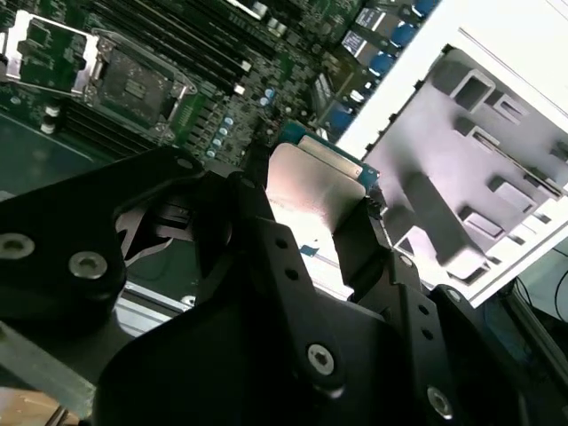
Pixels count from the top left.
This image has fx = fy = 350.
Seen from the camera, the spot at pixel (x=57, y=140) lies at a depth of 363 millimetres.
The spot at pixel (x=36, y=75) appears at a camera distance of 334 millimetres.
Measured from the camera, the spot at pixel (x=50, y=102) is 336 millimetres away.
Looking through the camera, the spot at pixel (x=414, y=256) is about 474 millimetres away.
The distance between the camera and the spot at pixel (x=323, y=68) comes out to 323 millimetres.
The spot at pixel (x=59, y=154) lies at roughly 351 millimetres from the camera.
